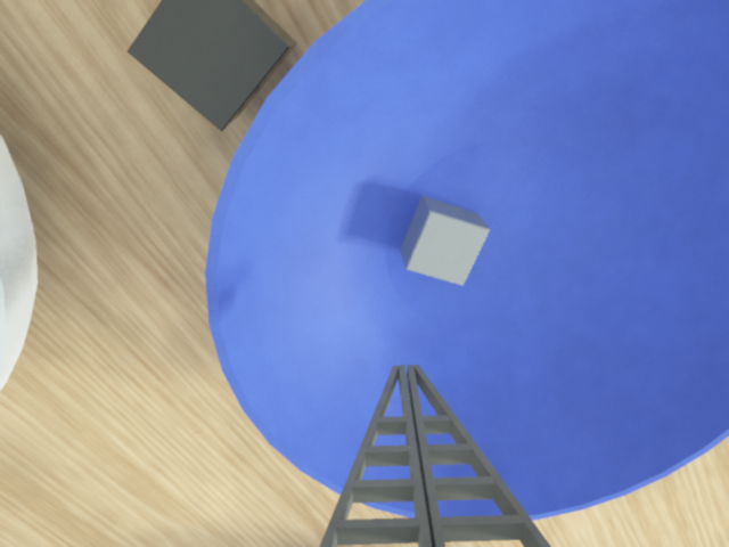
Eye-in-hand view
**Question:** the bowl near (560, 269) further from lens than the block near (443, 241)
(yes/no)
**Answer:** Yes

**Question:** If you measured from the camera, would the point at (637, 472) or the point at (661, 89) be closer? Tell me briefly.
**Answer:** The point at (661, 89) is in front.

**Question:** Out of the point at (640, 230) and the point at (190, 419), which one is the farther away? Tell me briefly.
**Answer:** The point at (190, 419) sits farther back.

**Question:** Estimate the distance from the camera to the point at (119, 327). Tell me briefly.
**Answer:** Estimated at 7.6 inches.

**Question:** Give me the range from the camera to the point at (255, 74). Tell me briefly.
**Answer:** The point at (255, 74) sits about 5.0 inches away.

**Question:** If you stretched a string from the bowl near (560, 269) straight to the block near (443, 241), how long would it be? Tell me briefly.
**Answer:** About 2.3 inches apart.

